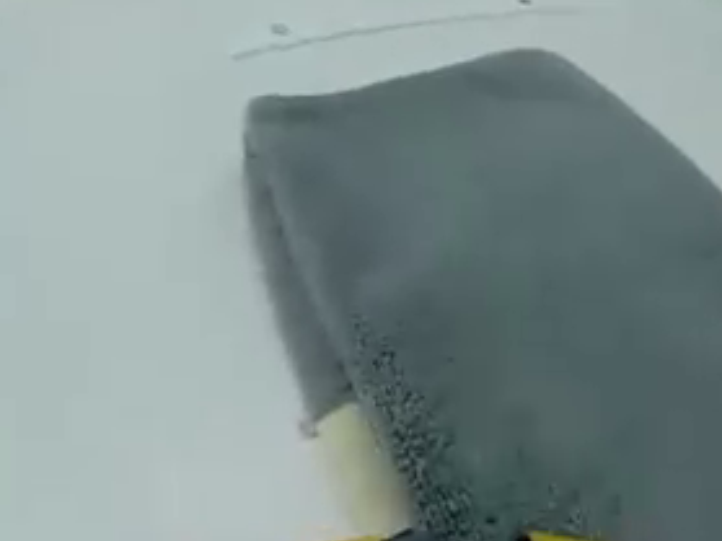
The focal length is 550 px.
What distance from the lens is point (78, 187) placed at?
24.9cm

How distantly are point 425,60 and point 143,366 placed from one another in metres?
0.24

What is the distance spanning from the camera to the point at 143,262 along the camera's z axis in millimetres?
209

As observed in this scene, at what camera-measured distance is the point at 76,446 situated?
0.15 metres

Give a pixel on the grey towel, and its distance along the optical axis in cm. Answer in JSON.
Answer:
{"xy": [601, 332], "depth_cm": 14.8}

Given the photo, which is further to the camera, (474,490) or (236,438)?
(236,438)

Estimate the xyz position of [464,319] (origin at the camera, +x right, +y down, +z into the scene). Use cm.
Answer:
(2.9, 1.4, 15.4)

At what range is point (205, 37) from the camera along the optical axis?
0.37m

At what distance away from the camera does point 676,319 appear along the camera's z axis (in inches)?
5.90

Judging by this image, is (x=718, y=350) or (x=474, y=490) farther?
(x=718, y=350)

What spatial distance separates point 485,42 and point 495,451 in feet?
0.96

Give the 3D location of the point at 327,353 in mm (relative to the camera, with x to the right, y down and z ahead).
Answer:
(-11, 26, 175)

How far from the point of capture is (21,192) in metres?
0.25

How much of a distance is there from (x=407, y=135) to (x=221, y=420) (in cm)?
13.1

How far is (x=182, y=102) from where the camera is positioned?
0.980ft

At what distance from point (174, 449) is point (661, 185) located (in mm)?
203

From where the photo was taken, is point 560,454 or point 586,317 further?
point 586,317

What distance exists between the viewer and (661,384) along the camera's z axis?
13.5 centimetres
